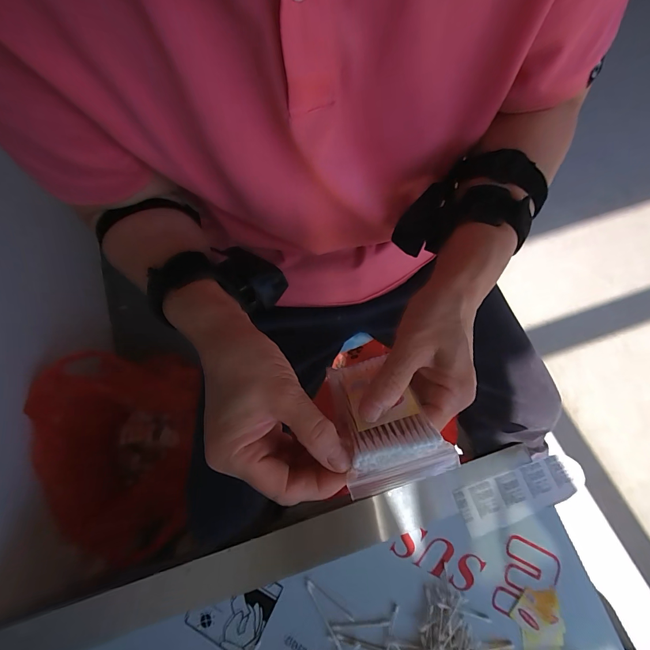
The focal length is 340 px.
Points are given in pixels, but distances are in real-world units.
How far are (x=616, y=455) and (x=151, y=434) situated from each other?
119.8 centimetres

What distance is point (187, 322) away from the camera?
232 mm

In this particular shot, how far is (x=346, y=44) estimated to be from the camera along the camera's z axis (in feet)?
0.613

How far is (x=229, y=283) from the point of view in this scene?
0.266m

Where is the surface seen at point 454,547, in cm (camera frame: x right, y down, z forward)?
(17.2, 29.6, 45.4)

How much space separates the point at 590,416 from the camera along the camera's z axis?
93.9 cm

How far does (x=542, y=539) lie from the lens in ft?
1.495

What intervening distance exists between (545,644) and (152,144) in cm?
67.2

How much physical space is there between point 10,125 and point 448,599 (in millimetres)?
622

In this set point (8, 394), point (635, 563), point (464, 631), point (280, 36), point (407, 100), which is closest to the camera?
point (280, 36)

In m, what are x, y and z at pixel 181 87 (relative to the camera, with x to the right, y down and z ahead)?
(-0.082, -0.135, 0.194)

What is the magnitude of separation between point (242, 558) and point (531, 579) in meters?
0.381

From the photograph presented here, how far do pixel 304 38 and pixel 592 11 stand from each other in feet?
0.575

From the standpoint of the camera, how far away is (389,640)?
42.1 centimetres

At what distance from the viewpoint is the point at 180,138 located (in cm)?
22.4

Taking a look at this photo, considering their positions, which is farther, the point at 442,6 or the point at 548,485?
the point at 548,485

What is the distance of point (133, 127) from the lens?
0.217 metres

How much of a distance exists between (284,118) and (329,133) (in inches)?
1.32

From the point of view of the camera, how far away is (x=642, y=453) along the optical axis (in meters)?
0.909

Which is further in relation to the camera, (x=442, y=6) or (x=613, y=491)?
(x=613, y=491)

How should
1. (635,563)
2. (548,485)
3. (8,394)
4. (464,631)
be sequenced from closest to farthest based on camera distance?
(464,631), (548,485), (8,394), (635,563)

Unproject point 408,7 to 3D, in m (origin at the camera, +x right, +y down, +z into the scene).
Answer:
(0.044, -0.167, 0.180)
